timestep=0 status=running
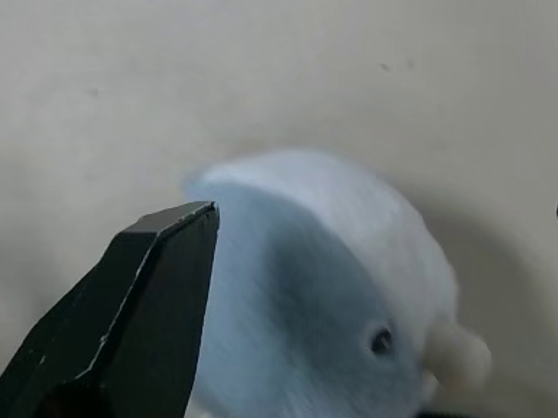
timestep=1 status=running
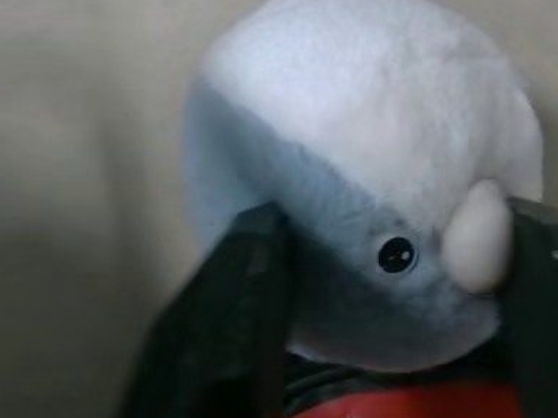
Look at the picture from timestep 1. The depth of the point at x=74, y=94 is 0.180 metres.
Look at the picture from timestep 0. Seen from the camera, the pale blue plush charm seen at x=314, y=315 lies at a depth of 0.121 metres.
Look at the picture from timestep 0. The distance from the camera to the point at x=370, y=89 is 0.196 metres.
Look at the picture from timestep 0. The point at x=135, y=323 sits 0.069 metres from the camera.
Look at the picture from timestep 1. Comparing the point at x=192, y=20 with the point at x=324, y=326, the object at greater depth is the point at x=192, y=20.
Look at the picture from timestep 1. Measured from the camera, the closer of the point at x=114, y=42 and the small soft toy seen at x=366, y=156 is the small soft toy seen at x=366, y=156.
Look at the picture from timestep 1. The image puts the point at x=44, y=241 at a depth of 0.168 metres.
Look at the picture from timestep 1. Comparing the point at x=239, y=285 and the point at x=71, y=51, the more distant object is the point at x=71, y=51.
